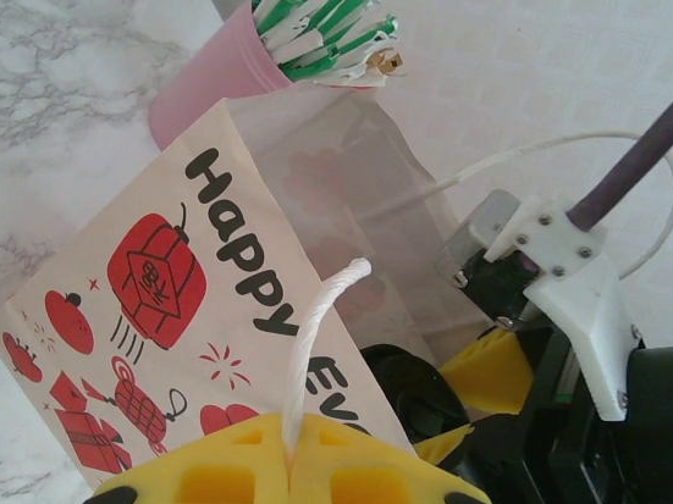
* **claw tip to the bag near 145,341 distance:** 0.130m
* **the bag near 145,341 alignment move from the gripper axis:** left: 0.064m, down: 0.049m
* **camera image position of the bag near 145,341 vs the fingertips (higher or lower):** higher
